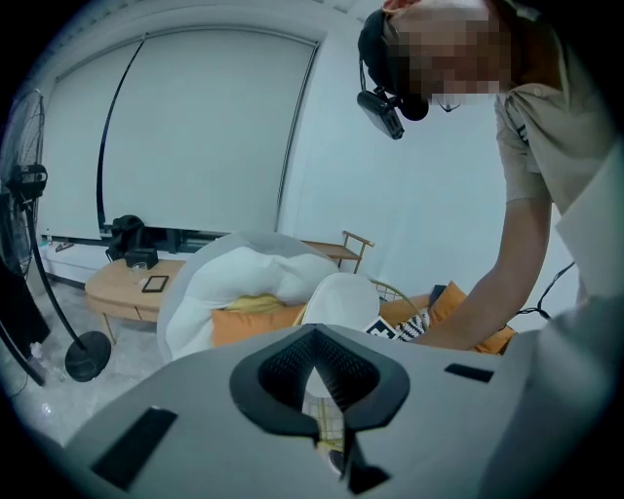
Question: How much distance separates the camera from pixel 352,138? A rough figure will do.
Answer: 97 centimetres

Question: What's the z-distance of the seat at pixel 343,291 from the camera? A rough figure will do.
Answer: 46 centimetres

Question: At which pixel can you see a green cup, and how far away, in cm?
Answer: not found

